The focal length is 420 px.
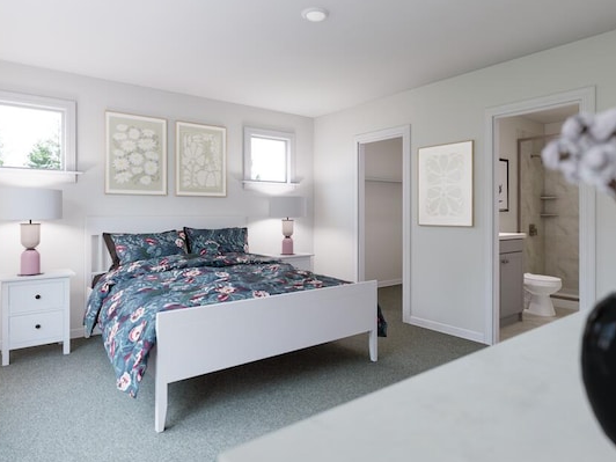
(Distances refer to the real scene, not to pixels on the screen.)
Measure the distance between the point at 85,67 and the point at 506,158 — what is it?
15.7 ft

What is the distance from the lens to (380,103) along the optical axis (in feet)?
15.2

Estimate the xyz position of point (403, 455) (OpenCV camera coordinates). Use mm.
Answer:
(134, 316, 586)

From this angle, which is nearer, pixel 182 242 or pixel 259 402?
pixel 259 402

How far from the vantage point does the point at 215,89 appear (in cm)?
432

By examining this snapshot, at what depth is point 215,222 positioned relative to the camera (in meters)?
4.68

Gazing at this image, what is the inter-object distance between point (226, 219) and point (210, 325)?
2.55 meters

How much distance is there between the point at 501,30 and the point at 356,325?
2363 mm

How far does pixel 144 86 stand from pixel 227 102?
3.11ft

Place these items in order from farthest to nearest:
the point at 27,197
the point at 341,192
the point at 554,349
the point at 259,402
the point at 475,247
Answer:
the point at 341,192
the point at 475,247
the point at 27,197
the point at 259,402
the point at 554,349

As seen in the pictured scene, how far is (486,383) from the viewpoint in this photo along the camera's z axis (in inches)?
32.9

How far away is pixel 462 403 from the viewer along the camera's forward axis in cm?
75

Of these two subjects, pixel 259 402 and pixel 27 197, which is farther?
pixel 27 197

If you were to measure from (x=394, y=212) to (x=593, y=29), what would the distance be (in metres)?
3.97

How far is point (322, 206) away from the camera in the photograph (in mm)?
5466

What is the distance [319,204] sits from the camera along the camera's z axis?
5516 mm

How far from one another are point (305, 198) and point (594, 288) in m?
3.02

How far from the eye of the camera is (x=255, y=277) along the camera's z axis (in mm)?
3225

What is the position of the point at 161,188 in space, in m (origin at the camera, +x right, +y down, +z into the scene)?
(-1.53, -0.45, 4.29)

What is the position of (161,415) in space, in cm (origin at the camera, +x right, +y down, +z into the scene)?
(-77, 97, 217)

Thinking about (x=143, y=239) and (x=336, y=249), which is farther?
(x=336, y=249)

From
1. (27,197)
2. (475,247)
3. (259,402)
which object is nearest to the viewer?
(259,402)

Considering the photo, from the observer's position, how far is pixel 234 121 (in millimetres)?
4843
